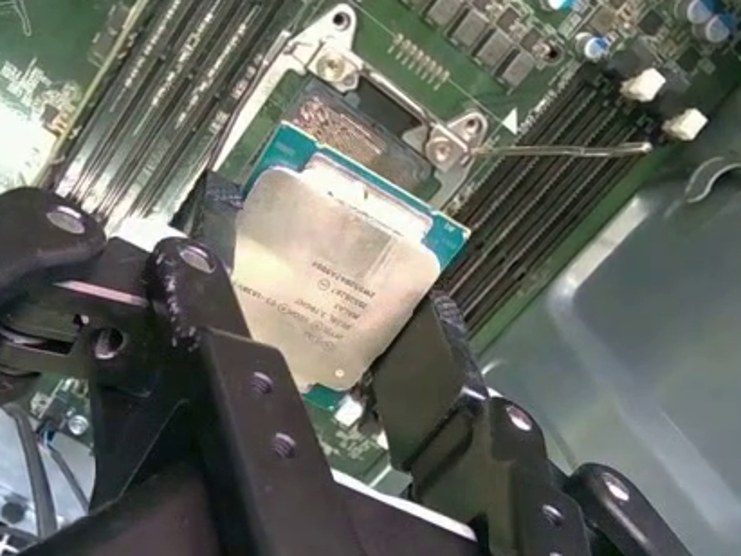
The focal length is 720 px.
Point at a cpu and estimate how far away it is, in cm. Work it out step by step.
Pixel: (339, 268)
Edge pixels: (236, 214), (405, 320)
Span in the image = √((405 − 236)² + (320 − 214)²) = 199 px
Physical span ≈ 4.3 cm
Depth = focal length × physical span / span in the image = 720 × 4.3 / 199 = 15.6 cm
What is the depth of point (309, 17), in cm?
22.3
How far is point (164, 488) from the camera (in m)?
0.08
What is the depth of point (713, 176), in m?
0.22
